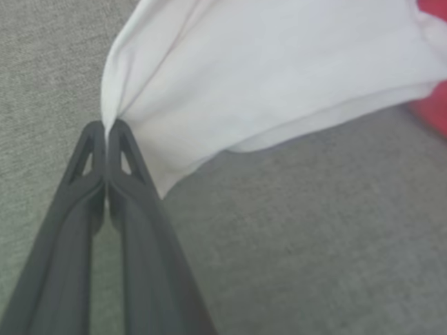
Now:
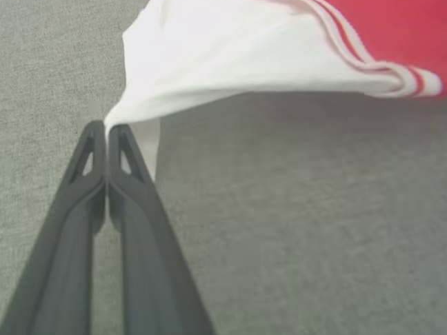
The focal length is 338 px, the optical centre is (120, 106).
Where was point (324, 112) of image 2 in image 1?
[221, 258]
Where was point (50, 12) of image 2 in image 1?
out of view
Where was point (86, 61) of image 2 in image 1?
out of view
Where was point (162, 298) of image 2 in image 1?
on the gripper
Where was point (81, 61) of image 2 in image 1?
out of view
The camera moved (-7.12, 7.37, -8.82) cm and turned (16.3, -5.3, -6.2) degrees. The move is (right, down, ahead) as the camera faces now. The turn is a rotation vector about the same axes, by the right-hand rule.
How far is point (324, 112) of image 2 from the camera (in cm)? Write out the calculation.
Match in image 1: (221, 258)
Lens distortion: small
Without the rotation = (221, 258) rotated by (-16.3, 5.3, 6.2) degrees = (254, 419)
Shift in y = 419 - 112 = 307 px
Pixels from centre = 419 - 106 = 313 px
Depth = (focal length * move down - pixels from centre * move ahead) / shift = (338 * 7.37 - 313 * (-8.82)) / 307 = (2491.06 - (-2760.66)) / 307 = 5251.72 / 307 = 17.1 cm
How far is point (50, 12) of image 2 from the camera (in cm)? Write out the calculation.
Match in image 1: out of view, so can't triangulate
Depth: about 25.8 cm
